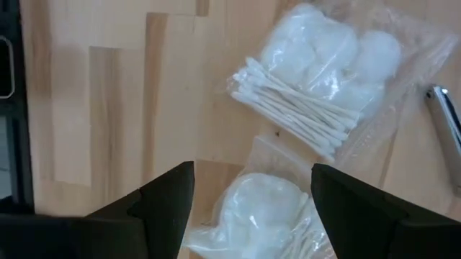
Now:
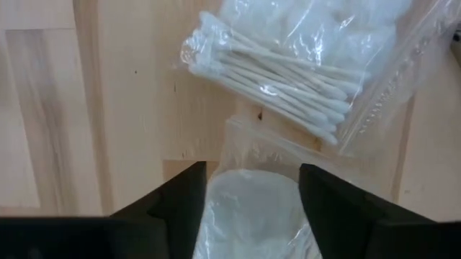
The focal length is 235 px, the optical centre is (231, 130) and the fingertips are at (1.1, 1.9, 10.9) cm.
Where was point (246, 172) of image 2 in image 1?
[264, 176]
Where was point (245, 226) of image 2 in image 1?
[260, 215]
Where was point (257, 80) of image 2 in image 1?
[281, 109]
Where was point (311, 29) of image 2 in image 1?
[325, 79]
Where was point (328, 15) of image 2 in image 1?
[339, 72]
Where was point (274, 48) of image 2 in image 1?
[297, 89]
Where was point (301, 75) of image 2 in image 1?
[314, 109]
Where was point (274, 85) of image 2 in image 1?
[293, 114]
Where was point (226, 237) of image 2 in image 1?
[244, 222]
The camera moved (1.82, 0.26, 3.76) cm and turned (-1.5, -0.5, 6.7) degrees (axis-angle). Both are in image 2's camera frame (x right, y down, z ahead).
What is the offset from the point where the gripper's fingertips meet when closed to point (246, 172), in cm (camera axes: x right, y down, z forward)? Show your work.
Match in image 1: (264, 176)
Lens distortion: small
Without the rotation = (264, 176) rotated by (1.5, 0.5, -6.7) degrees = (271, 165)
Parallax in x = 271 − 246 = 25 px
Pixels from centre = 271 − 231 = 40 px
Depth = (focal length × move right − pixels from centre × move ahead) ÷ parallax = (235 × 1.82 − 40 × 3.76) ÷ 25 = (427.7 − 150.4) ÷ 25 = 277.3 ÷ 25 = 11.1 cm
Right of the camera = (x − centre x) × depth ÷ focal length = (246 − 231) × 11.1 ÷ 235 = 0.7 cm
Down from the camera = (y − centre y) × depth ÷ focal length = (172 − 130) × 11.1 ÷ 235 = 2.0 cm
Offset = (right, down, depth) − fingertips = (0.7, 2.0, 11.1) − (1.1, 1.9, 10.9) = (-0.4, 0.1, 0.2) cm
Between the fingers? yes
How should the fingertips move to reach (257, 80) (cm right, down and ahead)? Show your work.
Match in image 1: (281, 109)
Lens distortion: small
Without the rotation = (281, 109) rotated by (1.5, 0.5, -6.7) degrees = (280, 97)
Parallax in x = 280 − 257 = 23 px
Pixels from centre = 280 − 231 = 49 px
Depth = (focal length × move right − pixels from centre × move ahead) ÷ parallax = (235 × 1.82 − 49 × 3.76) ÷ 23 = (427.7 − 184.24) ÷ 23 = 243.46 ÷ 23 = 10.6 cm
Right of the camera = (x − centre x) × depth ÷ focal length = (257 − 231) × 10.6 ÷ 235 = 1.2 cm
Down from the camera = (y − centre y) × depth ÷ focal length = (80 − 130) × 10.6 ÷ 235 = -2.3 cm
Offset = (right, down, depth) − fingertips = (1.2, -2.3, 10.6) − (1.1, 1.9, 10.9) = (0.1, -4.2, -0.3) cm
Between the fingers? no
